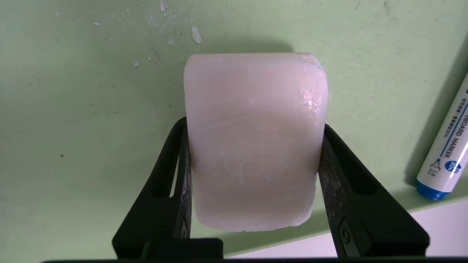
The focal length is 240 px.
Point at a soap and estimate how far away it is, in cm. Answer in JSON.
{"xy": [257, 92], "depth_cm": 10.0}
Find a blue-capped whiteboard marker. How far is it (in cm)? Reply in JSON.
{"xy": [446, 160], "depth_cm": 12.4}
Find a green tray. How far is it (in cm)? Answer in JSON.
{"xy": [91, 109], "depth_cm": 12.0}
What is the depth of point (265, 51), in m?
0.114
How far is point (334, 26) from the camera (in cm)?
11.1
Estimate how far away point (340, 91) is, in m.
0.122
